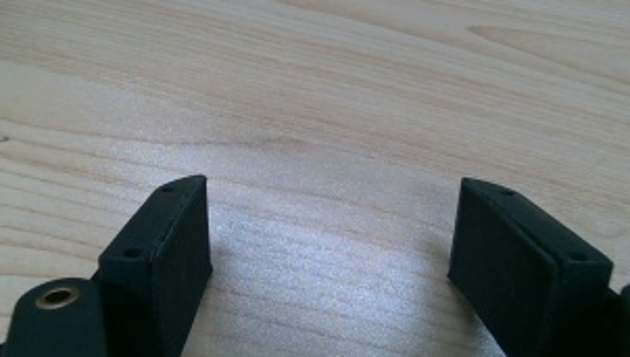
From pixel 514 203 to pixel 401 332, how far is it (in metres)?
0.04

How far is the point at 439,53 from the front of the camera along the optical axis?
0.15 m

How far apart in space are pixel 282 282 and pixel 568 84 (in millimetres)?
106

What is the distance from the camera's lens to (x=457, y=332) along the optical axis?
0.10 metres

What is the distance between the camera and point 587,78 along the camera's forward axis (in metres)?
0.14

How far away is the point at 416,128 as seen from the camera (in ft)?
0.43

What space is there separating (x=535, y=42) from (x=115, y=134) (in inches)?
5.28

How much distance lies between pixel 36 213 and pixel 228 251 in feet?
0.17

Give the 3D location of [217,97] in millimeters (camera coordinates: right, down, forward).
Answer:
(-29, -24, 133)

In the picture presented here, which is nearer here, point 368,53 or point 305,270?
point 305,270

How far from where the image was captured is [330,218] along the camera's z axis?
115mm

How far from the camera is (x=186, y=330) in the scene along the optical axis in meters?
0.07

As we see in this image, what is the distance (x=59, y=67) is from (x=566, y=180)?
151 mm

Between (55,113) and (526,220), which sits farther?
(55,113)

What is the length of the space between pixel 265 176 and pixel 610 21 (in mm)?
130

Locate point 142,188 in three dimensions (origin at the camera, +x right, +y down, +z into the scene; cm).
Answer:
(-4.5, 0.3, 11.6)

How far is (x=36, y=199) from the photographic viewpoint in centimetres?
11.3

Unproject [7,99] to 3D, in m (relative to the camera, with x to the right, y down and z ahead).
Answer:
(-0.091, -0.024, 0.130)

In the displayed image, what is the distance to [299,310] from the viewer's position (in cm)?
10.2

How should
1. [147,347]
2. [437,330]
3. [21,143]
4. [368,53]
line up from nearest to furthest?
[147,347] → [437,330] → [21,143] → [368,53]

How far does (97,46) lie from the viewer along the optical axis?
142 mm

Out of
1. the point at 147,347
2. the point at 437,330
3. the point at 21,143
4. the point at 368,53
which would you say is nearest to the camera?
the point at 147,347

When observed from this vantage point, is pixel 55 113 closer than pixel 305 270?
No
